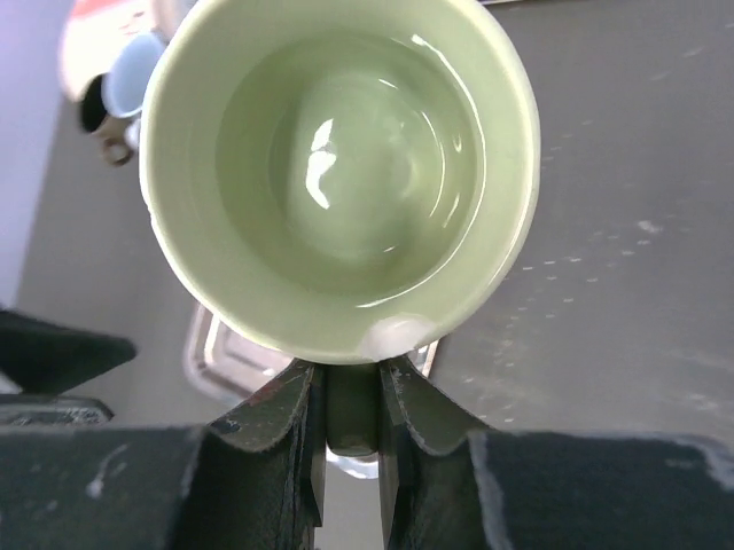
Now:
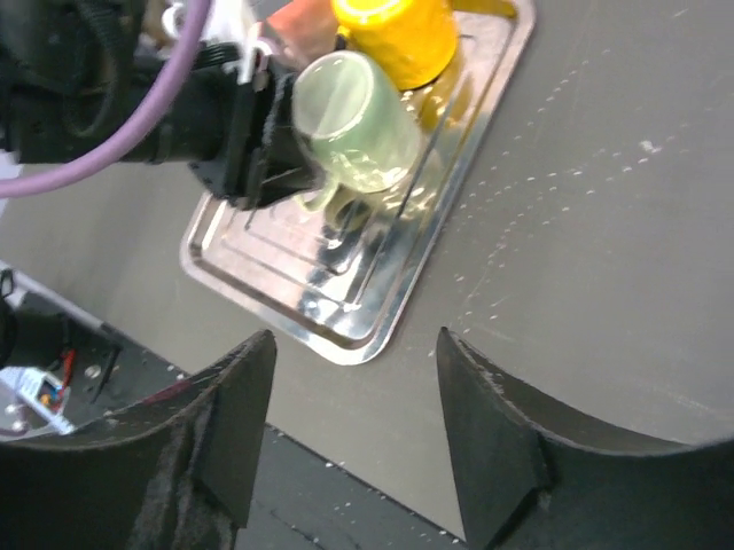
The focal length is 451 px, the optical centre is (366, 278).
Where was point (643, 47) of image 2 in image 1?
[626, 117]
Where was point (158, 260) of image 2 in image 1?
[165, 370]
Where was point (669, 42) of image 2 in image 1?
[651, 110]
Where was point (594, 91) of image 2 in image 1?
[580, 168]
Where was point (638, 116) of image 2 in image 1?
[630, 193]
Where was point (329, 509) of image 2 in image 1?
out of view
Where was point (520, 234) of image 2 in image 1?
[524, 329]
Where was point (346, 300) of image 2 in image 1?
hidden
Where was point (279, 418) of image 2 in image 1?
hidden
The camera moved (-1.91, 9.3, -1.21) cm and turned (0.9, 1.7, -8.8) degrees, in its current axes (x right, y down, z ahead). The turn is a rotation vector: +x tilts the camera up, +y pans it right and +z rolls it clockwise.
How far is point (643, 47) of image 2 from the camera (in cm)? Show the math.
Same point in image 1: (626, 117)
Lens distortion: small
With the camera's turn undone = (626, 117) rotated by (-0.9, -1.7, 8.8) degrees = (628, 167)
Disparity in y = 167 - 47 = 120 px
Pixels from centre = 167 - 278 = -111 px
Depth = (focal length × move down - pixels from centre × move ahead) / disparity = (451 × 9.3 - (-111) × (-1.21)) / 120 = (4194.3 - 134.31) / 120 = 4059.99 / 120 = 33.8 cm
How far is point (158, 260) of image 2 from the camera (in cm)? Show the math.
Same point in image 1: (165, 370)
Lens distortion: small
With the camera's turn undone = (165, 370) rotated by (-0.9, -1.7, 8.8) degrees = (136, 345)
Disparity in y = 345 - 260 = 85 px
Pixels from centre = 345 - 278 = 67 px
Depth = (focal length × move down - pixels from centre × move ahead) / disparity = (451 × 9.3 - 67 × (-1.21)) / 85 = (4194.3 - (-81.07)) / 85 = 4275.37 / 85 = 50.3 cm
